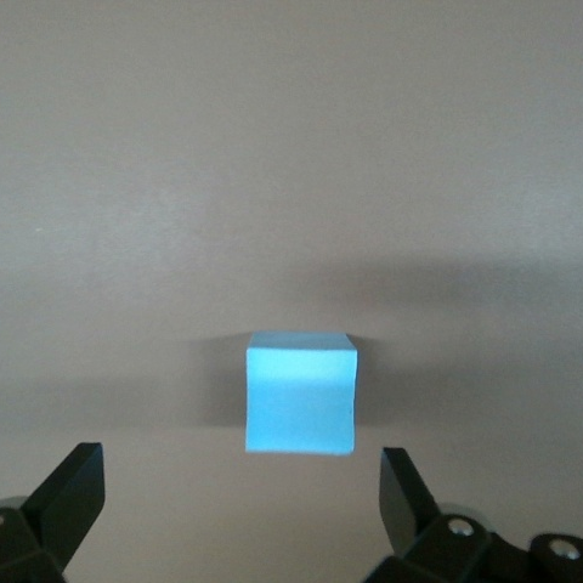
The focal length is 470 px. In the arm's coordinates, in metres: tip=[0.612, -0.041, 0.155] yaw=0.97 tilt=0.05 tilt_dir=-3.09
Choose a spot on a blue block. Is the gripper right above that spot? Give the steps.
Blue block: pixel (300, 392)
Where the gripper would land: (258, 404)
Error right in the image ≈ 0.023 m
Error up in the image ≈ 0.006 m
Image right, in the arm's axes = (cos(yaw), sin(yaw)) = (cos(0.97), sin(0.97)) = (0.565, 0.825)
Image up, in the arm's axes = (-sin(yaw), cos(yaw)) = (-0.825, 0.565)
Move = error right × image right + error up × image up = 0.023 × (0.565, 0.825) + 0.006 × (-0.825, 0.565) = (0.008, 0.022) m
Goal = tip + move = (0.612, -0.041) + (0.008, 0.022) = (0.620, -0.019) m
Length of the move = √(0.008² + 0.022²) = 0.023 m
Lined up (within 0.02 m)? 0.023 ≥ 0.02, so no
